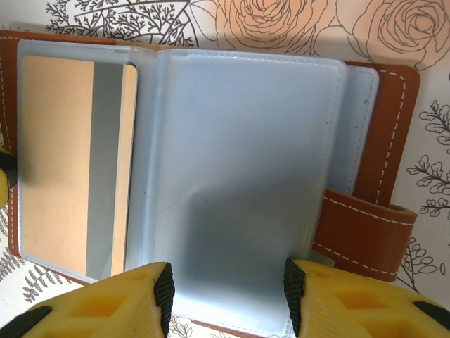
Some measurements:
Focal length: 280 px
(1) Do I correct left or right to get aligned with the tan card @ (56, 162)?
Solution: Left, judging by the image.
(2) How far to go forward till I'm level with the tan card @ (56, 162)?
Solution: Roughly 3.2 centimeters ahead of the tips.
